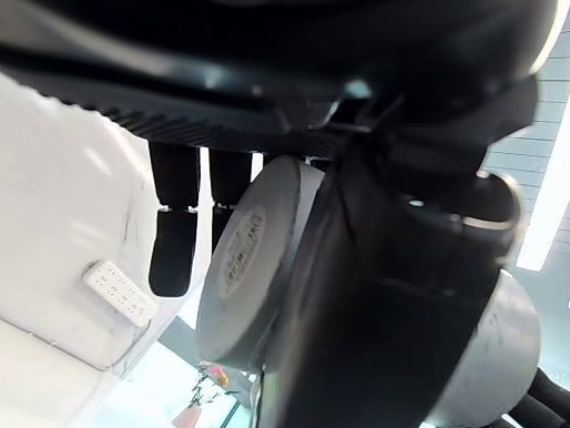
Input: Report the depth value at the spot at pixel 180,289. Use centimetres. A rough figure will do. Reply in plain English.
Output: 15 centimetres, roughly.
Input: Report the depth value at the spot at pixel 291,308. Use centimetres. A rough figure will do. Reply in plain English.
Output: 7 centimetres, roughly.
Input: Report the depth value at the spot at pixel 288,321. Use centimetres. A rough figure will do. Reply in plain English.
Output: 7 centimetres, roughly.
Input: Report the depth value at the spot at pixel 40,282. Use centimetres. A rough figure will do. Reply in plain English.
Output: 71 centimetres, roughly.
Input: Report the depth value at the spot at pixel 311,201. Use centimetres. A rough figure will do. Reply in plain English.
Output: 8 centimetres, roughly.
Input: Report the depth value at the spot at pixel 299,385. Use centimetres. A rough figure will do. Reply in plain English.
Output: 6 centimetres, roughly.
